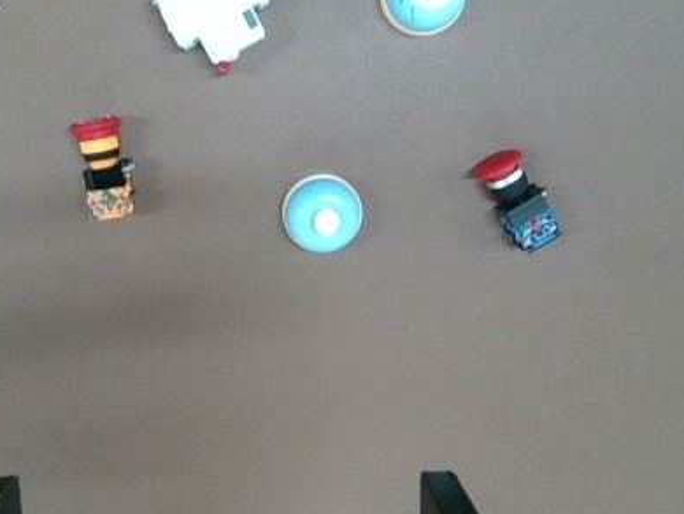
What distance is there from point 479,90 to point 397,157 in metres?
0.083

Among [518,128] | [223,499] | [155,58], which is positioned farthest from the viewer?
[223,499]

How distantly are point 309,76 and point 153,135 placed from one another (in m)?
0.132

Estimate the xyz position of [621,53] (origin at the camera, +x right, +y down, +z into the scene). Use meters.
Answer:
(0.218, -0.160, 0.554)

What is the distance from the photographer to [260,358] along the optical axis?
57.7 cm

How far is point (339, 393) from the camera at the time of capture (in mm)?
592

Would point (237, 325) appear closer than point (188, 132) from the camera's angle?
No

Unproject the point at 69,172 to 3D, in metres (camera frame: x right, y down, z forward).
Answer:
(-0.219, -0.068, 0.524)

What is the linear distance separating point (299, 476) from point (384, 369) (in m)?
0.124

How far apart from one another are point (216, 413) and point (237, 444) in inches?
1.37

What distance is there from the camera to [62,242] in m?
0.535

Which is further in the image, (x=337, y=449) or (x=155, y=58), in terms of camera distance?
(x=337, y=449)

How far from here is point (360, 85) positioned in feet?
1.762

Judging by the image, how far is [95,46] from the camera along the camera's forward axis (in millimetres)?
505

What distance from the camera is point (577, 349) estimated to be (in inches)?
23.90

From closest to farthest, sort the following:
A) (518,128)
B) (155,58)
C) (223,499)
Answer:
(155,58), (518,128), (223,499)

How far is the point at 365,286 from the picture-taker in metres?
0.574

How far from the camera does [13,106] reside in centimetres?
50.7

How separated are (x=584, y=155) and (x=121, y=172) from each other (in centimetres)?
36.9

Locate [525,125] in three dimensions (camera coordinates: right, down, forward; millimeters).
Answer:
(145, -106, 558)

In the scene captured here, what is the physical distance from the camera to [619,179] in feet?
1.893

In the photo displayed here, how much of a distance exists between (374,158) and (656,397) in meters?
0.327

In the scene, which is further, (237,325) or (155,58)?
(237,325)
